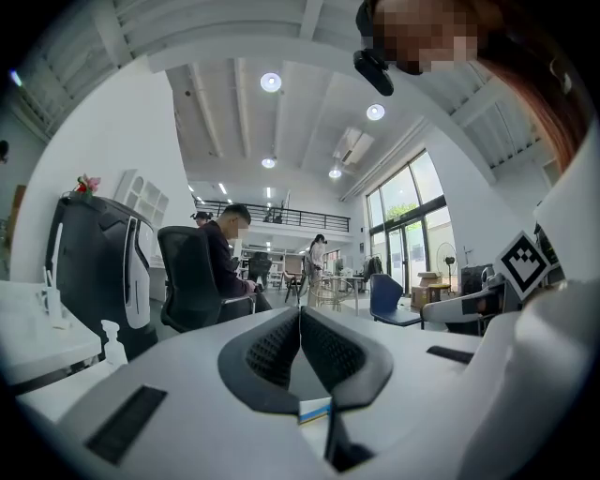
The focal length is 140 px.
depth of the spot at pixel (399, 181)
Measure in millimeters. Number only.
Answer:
4572
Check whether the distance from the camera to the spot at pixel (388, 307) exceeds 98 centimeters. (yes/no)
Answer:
Yes.
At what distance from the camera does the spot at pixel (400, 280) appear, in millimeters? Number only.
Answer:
4254
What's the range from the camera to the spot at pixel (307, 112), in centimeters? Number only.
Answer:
422.0
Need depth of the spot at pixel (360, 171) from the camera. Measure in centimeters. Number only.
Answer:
596.0
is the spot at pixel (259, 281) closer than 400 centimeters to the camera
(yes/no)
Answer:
Yes.
